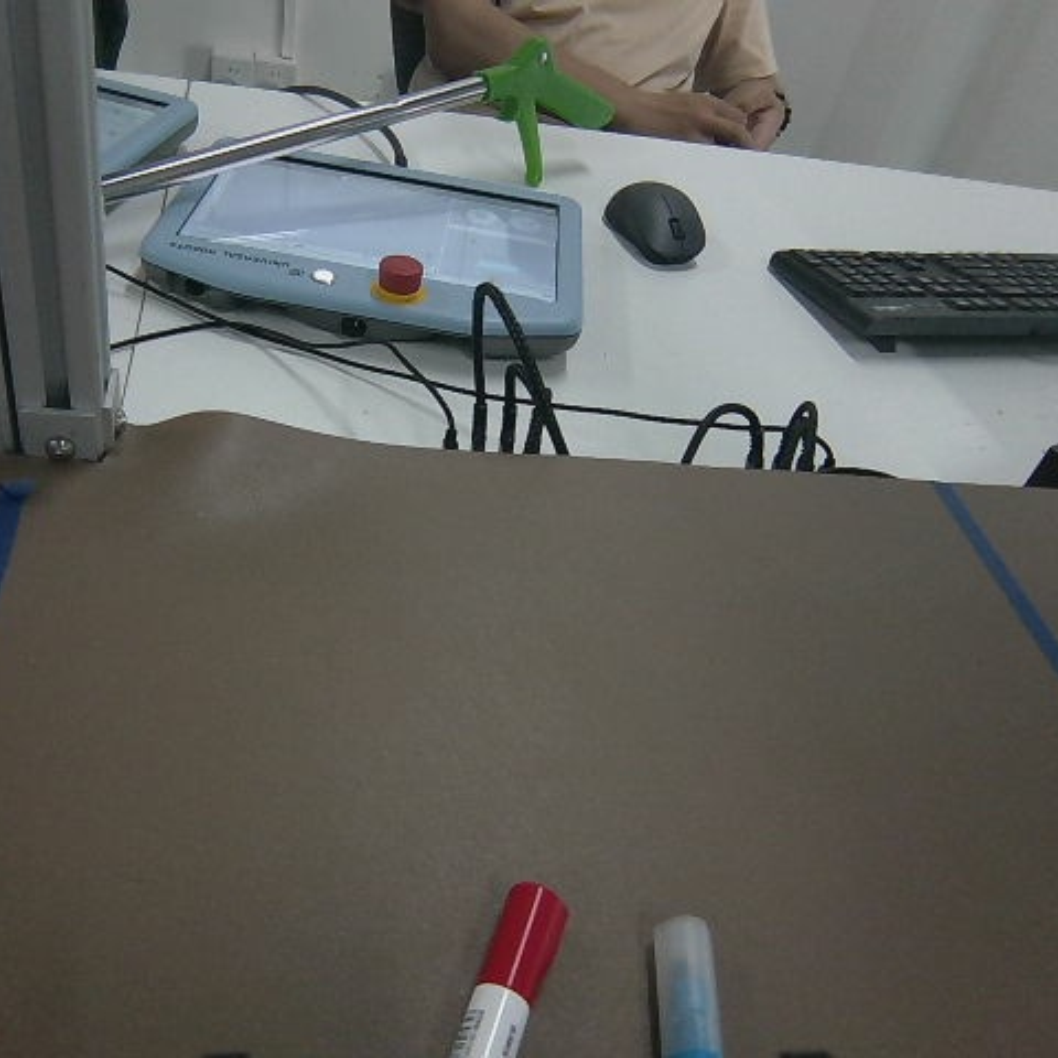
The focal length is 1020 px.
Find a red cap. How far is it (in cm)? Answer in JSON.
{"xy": [525, 937], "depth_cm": 26.9}
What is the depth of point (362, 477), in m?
0.414
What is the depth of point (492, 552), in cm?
39.4
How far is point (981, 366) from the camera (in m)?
0.804
